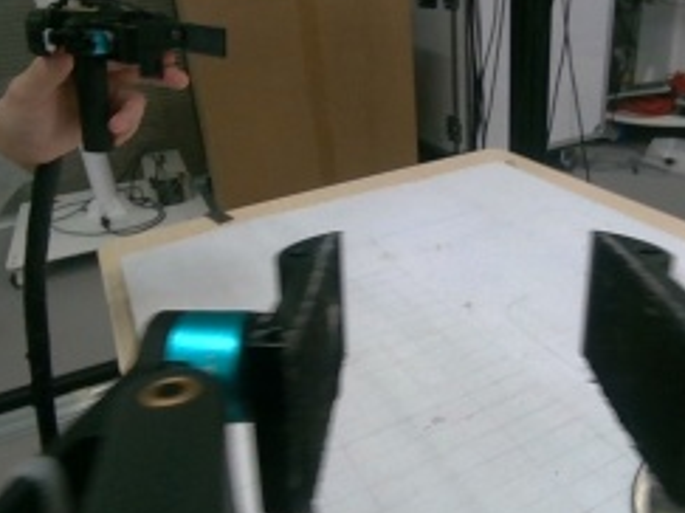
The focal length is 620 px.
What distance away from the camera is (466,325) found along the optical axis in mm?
491

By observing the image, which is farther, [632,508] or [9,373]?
[9,373]

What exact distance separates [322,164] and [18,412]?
1.174 metres

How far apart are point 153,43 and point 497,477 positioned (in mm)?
401

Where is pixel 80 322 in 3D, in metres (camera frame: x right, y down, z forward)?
(-0.751, 0.192, 1.851)

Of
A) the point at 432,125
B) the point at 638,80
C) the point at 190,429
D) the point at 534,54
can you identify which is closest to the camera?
the point at 190,429

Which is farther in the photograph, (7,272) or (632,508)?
(7,272)

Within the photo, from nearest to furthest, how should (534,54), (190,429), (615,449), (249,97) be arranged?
(190,429), (615,449), (534,54), (249,97)

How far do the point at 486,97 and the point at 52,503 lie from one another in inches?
68.64

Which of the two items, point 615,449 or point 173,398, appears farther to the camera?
point 615,449

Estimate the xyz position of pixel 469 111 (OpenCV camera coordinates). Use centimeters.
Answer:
(36.1, -41.0, 170.6)

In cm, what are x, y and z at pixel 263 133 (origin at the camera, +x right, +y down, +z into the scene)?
(-25.5, -40.8, 207.4)

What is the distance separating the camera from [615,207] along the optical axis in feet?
2.177

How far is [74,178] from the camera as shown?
2.615 m

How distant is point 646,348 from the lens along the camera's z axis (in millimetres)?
82

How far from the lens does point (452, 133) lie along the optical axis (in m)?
2.389

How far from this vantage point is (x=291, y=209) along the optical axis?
0.765 meters

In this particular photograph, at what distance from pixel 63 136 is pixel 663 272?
517 mm

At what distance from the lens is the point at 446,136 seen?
2.428 m

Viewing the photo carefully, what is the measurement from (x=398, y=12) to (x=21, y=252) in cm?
149.4

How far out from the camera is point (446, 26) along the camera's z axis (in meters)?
2.243

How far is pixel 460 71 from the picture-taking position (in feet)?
7.305

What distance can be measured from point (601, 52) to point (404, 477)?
2525 mm
